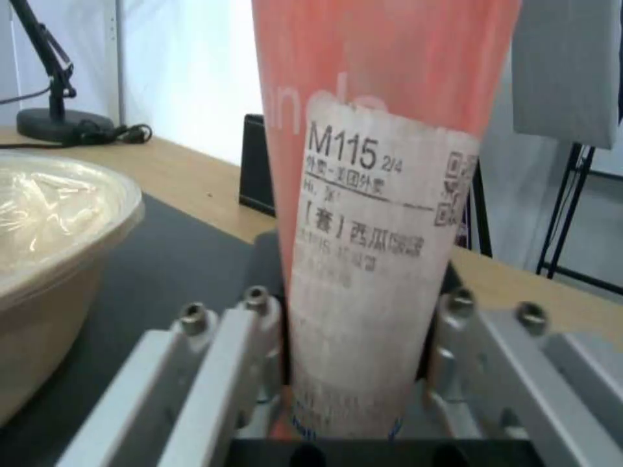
Under 53 cm from the camera, the bowl at (52, 220)?

yes

Along the viewing direction, how far away is the surface at (37, 421) in cm? A rough figure will do.

15 cm

Which of the surface at (533, 74) and the surface at (248, 227) is at the greater distance from the camera?

the surface at (533, 74)

